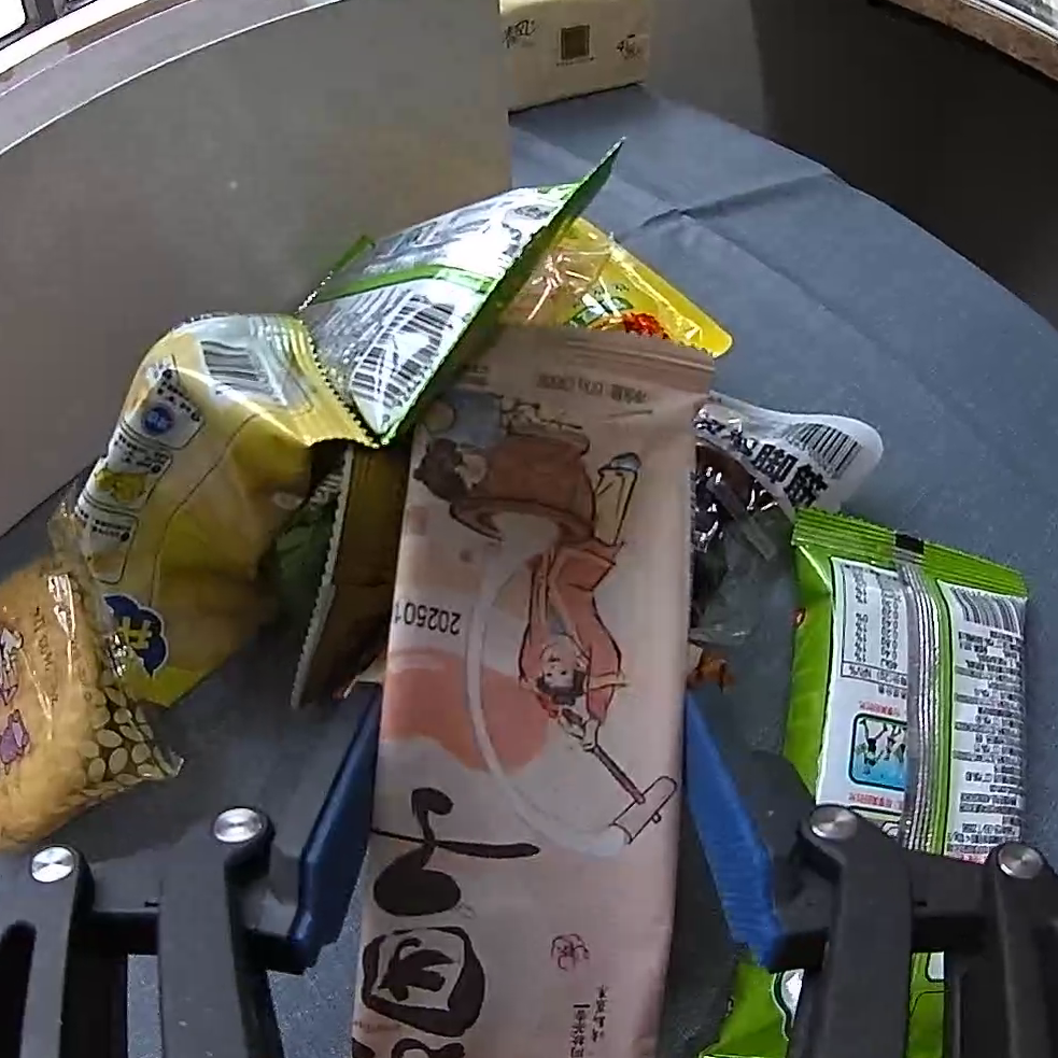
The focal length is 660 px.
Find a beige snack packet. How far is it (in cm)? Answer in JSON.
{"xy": [539, 642], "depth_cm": 11.6}
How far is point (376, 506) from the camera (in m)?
0.127
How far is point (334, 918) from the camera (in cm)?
7.4
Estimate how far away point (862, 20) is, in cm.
57.6
